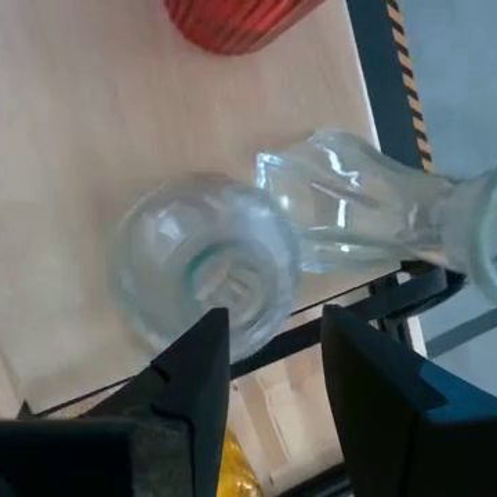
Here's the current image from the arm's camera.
fingertip-to-ribbed red vase at (x=232, y=26) distance (mm)	119
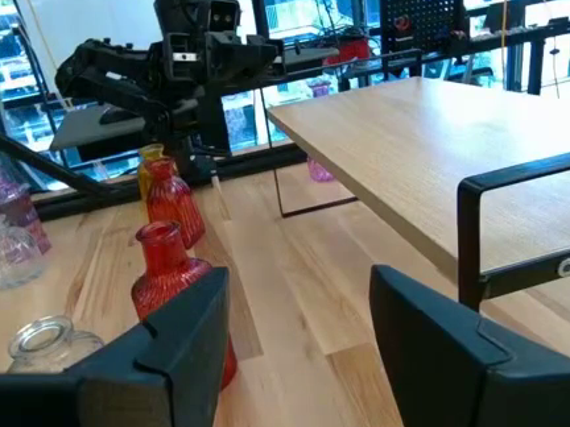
fingertip-to-red vase at (x=172, y=207) distance (mm)	428
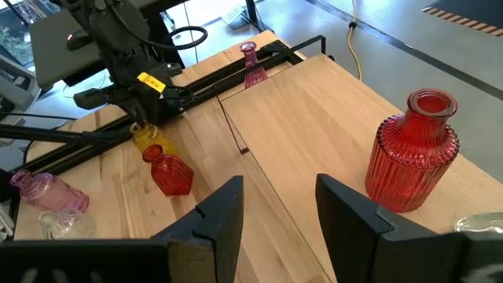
fingertip-to-yellow vase at (x=147, y=134) distance (mm)	434
